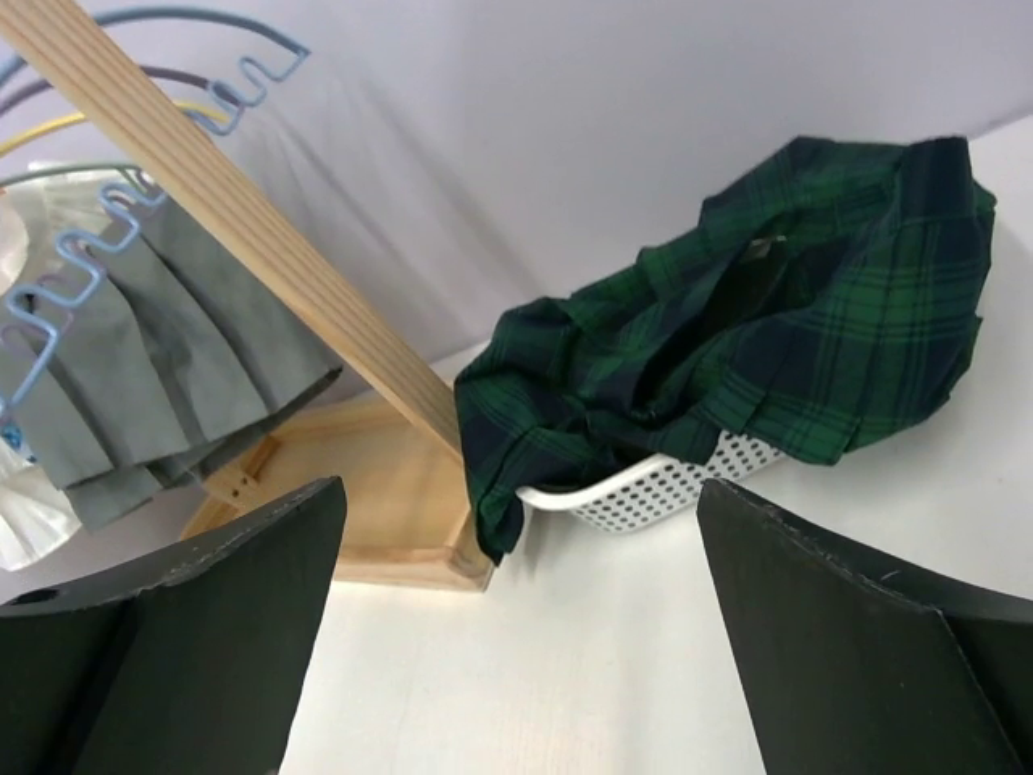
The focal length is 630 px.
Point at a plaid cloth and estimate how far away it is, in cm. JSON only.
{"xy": [804, 323], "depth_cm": 35.5}
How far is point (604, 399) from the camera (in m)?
0.512
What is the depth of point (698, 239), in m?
0.586
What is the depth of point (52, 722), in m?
0.062
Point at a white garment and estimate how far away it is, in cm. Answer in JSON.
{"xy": [37, 517], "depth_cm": 71.6}
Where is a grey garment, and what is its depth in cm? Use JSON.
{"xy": [184, 362], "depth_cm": 60.7}
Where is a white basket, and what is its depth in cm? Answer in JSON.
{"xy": [651, 491], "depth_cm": 46.3}
